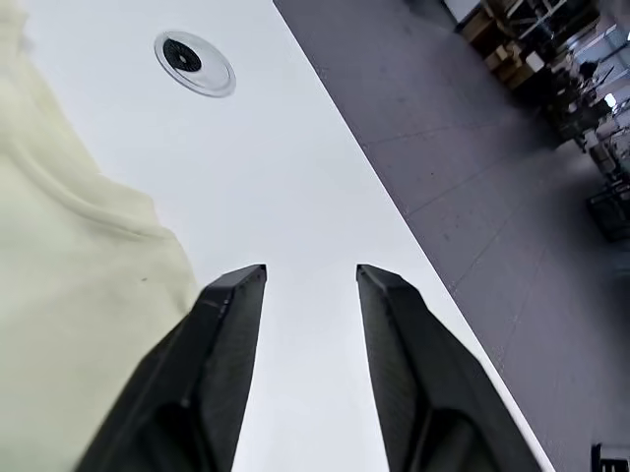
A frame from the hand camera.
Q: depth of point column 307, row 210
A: I'd estimate 9.5 in.
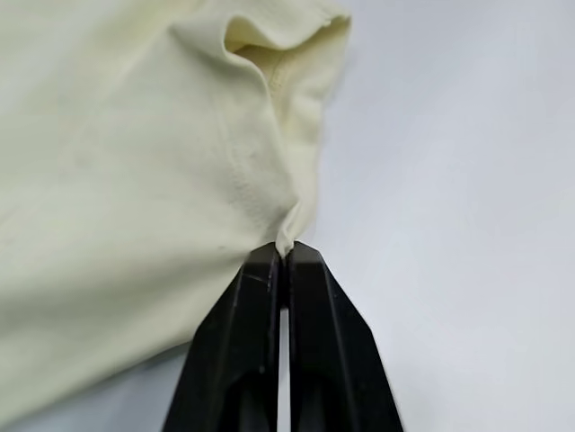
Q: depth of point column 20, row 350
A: I'd estimate 3.6 in.
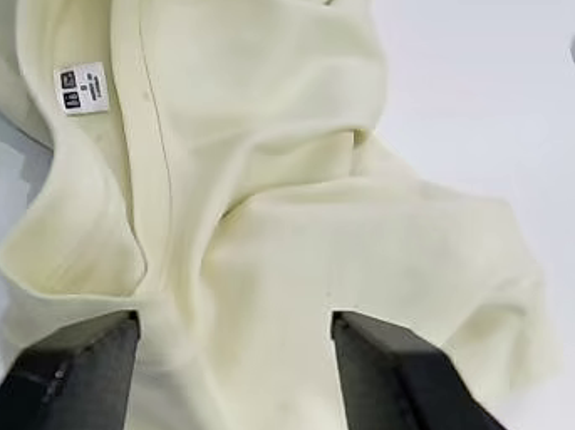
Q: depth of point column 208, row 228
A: I'd estimate 6.4 in.
